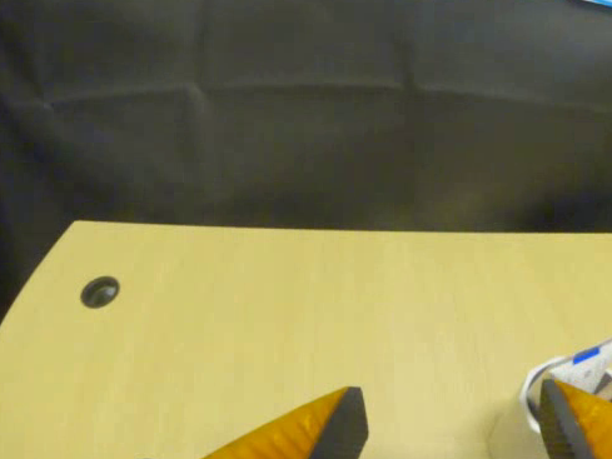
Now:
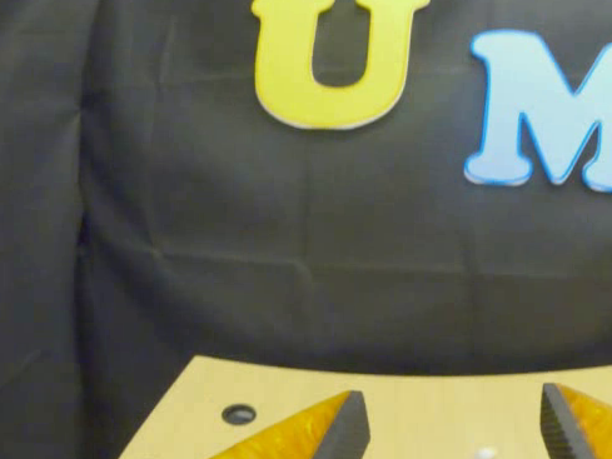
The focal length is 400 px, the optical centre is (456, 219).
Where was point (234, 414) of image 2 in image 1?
[92, 296]
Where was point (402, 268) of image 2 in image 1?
[319, 89]
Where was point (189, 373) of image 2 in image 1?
[67, 242]
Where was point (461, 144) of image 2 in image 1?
out of view
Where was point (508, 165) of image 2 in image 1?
out of view
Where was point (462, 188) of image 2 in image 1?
out of view
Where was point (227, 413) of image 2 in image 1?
[85, 295]
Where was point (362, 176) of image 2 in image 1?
out of view
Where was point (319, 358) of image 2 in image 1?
[220, 218]
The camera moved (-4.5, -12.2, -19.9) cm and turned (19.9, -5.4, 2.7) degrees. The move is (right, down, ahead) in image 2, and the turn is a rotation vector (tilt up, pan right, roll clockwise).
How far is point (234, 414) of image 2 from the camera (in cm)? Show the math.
Same point in image 1: (92, 296)
Lens distortion: too large to triangulate
Estimated depth ≈ 50.5 cm
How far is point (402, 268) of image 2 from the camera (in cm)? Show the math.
Same point in image 1: (319, 89)
Lens distortion: too large to triangulate
Estimated depth ≈ 79.9 cm
